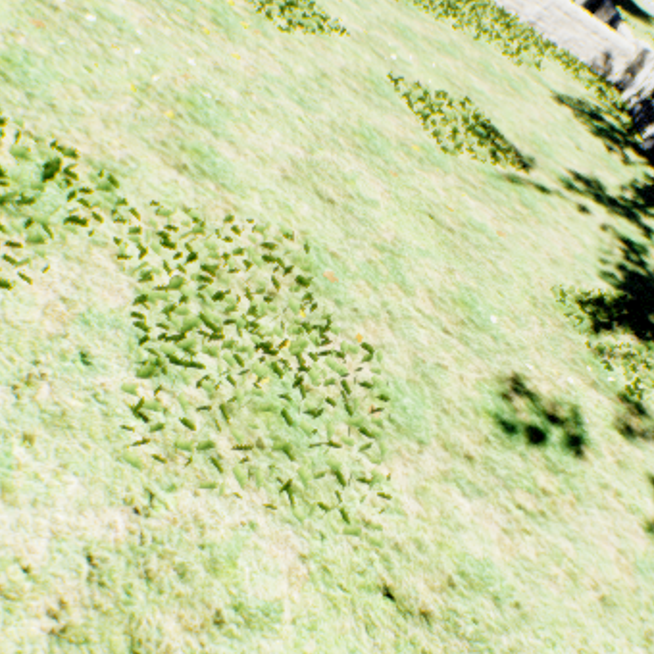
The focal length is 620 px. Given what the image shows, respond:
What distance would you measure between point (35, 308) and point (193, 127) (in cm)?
249

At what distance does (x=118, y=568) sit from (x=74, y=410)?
848 mm

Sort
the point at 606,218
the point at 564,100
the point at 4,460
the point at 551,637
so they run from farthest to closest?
the point at 564,100, the point at 606,218, the point at 551,637, the point at 4,460

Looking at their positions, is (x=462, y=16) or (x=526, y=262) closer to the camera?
(x=526, y=262)

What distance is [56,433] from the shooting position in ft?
9.90

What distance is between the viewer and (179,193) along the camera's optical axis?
15.4ft

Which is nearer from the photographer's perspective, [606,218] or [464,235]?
[464,235]

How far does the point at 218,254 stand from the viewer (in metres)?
4.34

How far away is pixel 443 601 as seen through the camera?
3.29 metres

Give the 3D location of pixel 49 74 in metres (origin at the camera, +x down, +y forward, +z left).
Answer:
(-1.90, 4.95, 2.09)

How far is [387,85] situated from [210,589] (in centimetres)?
684

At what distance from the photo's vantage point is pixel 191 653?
259 cm

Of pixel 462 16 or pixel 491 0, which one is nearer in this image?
pixel 462 16

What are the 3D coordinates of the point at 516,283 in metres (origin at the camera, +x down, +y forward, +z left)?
(-0.42, 6.10, -1.90)

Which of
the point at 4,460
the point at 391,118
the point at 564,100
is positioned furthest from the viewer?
the point at 564,100

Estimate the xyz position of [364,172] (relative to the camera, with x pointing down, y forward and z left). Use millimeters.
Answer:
(-1510, 6201, -385)

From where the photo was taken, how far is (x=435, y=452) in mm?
4033

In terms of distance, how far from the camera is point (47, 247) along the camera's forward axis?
3785mm

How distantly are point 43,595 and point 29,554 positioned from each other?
19 cm

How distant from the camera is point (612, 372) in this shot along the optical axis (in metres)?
5.80

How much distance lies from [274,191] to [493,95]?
6019 mm

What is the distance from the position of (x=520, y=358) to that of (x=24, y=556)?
4022mm

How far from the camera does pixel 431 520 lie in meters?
3.64
